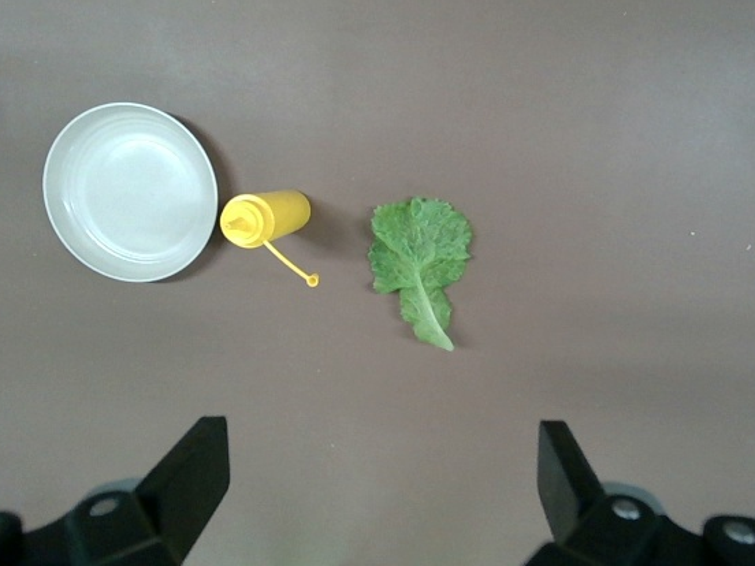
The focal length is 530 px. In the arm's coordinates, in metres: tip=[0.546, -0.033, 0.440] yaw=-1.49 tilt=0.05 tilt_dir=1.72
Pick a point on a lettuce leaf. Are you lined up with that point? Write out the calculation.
Lettuce leaf: at (417, 253)
Spot straight below the gripper: (428, 248)
Error right in the picture ≈ -0.012 m
Error up in the picture ≈ -0.006 m
Picture right, in the arm's axes = (cos(yaw), sin(yaw)) = (cos(-1.49), sin(-1.49)) = (0.081, -0.997)
Picture up, in the arm's axes = (-sin(yaw), cos(yaw)) = (0.997, 0.081)
Move = error right · picture right + error up · picture up = -0.012 · (0.081, -0.997) + (-0.006) · (0.997, 0.081) = (-0.007, 0.011) m
Goal = tip + move = (0.546, -0.033) + (-0.007, 0.011) = (0.539, -0.022) m
Length of the move = √((-0.007)² + 0.011²) = 0.013 m
Lined up (within 0.02 m)? 0.013 < 0.02, so yes
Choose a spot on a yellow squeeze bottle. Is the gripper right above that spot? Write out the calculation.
Yellow squeeze bottle: at (267, 218)
Spot straight below the gripper: (428, 248)
Error right in the picture ≈ -0.142 m
Error up in the picture ≈ 0.043 m
Picture right, in the arm's axes = (cos(yaw), sin(yaw)) = (cos(-1.49), sin(-1.49)) = (0.081, -0.997)
Picture up, in the arm's axes = (-sin(yaw), cos(yaw)) = (0.997, 0.081)
Move = error right · picture right + error up · picture up = -0.142 · (0.081, -0.997) + 0.043 · (0.997, 0.081) = (0.031, 0.145) m
Goal = tip + move = (0.546, -0.033) + (0.031, 0.145) = (0.577, 0.112) m
Length of the move = √(0.031² + 0.145²) = 0.148 m
Lined up (within 0.02 m)? 0.148 ≥ 0.02, so no
